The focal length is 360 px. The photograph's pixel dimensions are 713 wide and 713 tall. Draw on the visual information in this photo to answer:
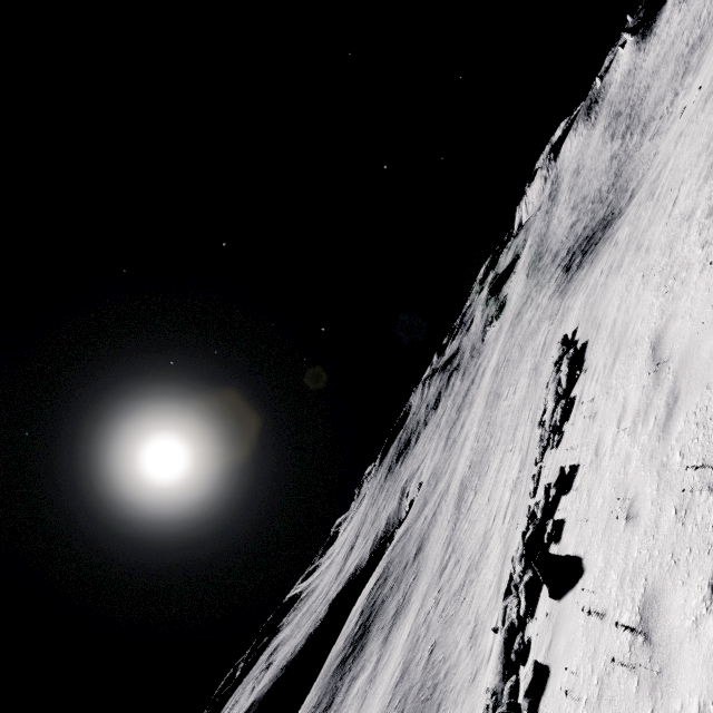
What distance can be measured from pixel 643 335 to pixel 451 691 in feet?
68.7

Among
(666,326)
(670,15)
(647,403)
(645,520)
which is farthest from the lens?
(670,15)

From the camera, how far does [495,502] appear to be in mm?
26109

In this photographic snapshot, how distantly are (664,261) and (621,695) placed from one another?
23.6 ft

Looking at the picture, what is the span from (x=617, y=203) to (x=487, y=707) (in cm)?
4738

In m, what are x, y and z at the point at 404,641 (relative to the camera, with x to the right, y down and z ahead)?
(4.33, 25.43, 31.84)

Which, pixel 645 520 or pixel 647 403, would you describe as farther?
pixel 647 403

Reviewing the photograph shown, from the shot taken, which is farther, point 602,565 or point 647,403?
point 647,403

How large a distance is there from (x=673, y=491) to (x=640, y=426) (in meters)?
1.82

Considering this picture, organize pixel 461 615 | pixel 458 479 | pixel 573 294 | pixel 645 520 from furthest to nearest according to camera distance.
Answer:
pixel 458 479 > pixel 573 294 > pixel 461 615 > pixel 645 520

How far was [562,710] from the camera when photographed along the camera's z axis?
161 inches

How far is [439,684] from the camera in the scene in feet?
64.7

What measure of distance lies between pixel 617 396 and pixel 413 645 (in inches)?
1180

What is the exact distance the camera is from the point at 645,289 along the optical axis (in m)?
7.39

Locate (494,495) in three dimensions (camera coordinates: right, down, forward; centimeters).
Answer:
(1057, 1065, 2738)

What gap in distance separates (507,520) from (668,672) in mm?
21393

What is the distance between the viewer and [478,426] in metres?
48.5

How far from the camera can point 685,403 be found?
3.70 meters

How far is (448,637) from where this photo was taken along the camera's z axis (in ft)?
71.9

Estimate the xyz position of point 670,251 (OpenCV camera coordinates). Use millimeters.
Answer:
(6020, -2021, 6844)

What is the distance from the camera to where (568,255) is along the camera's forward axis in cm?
4931

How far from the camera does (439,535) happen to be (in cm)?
4356

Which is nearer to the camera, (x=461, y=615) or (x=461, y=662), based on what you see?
(x=461, y=662)
